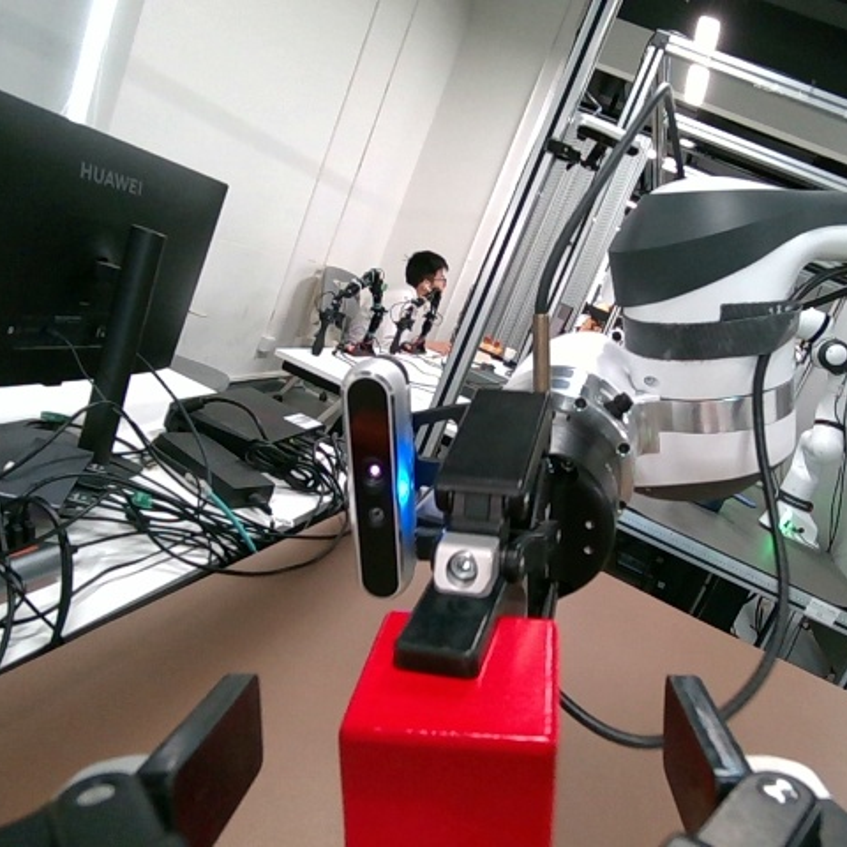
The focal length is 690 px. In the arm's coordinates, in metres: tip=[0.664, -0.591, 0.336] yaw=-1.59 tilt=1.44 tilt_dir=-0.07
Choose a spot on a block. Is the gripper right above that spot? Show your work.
Block: at (450, 750)
Spot straight below the gripper: (435, 759)
Gap right in the image ~ 0.004 m
Gap up in the image ~ 0.002 m
Image right, in the arm's axes = (cos(yaw), sin(yaw)) = (cos(-1.59), sin(-1.59)) = (-0.019, -1.000)
Image up, in the arm's axes = (-sin(yaw), cos(yaw)) = (1.000, -0.019)
Move = gap right * image right + gap up * image up = 0.004 * (-0.019, -1.000) + 0.002 * (1.000, -0.019) = (0.002, -0.004) m
New position = tip + move = (0.664, -0.591) + (0.002, -0.004) = (0.666, -0.595) m
Distance to move = sqrt(0.002**2 + (-0.004)**2) = 0.004 m
Lined up (within 0.02 m)? 0.004 < 0.02, so yes
